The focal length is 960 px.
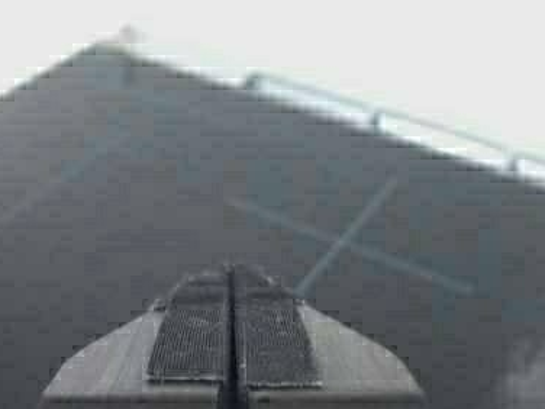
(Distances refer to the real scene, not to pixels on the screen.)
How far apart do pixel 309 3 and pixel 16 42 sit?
33.2cm

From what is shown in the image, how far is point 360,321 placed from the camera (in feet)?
2.281

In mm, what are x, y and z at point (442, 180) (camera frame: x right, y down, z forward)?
(150, -21, 856)

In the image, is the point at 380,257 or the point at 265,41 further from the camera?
the point at 265,41

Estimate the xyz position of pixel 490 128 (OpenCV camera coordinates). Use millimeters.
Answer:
(202, -70, 903)

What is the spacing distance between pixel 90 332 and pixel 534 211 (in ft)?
1.292

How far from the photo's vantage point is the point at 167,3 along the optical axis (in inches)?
39.02

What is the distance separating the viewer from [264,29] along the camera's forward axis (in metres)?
0.957

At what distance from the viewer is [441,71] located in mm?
895

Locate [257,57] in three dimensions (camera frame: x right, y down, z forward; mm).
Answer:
(-15, -147, 976)

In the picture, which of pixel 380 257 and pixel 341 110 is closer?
pixel 380 257

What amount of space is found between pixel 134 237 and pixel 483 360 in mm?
281

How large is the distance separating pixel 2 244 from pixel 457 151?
419 mm

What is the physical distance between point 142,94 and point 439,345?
409 millimetres

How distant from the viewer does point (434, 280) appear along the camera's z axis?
0.738m

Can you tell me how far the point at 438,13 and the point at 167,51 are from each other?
0.956ft

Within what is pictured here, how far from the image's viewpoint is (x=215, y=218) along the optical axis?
0.782 m

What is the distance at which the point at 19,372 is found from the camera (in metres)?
0.629

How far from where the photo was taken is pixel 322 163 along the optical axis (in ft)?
2.827

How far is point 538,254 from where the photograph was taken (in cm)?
77.7
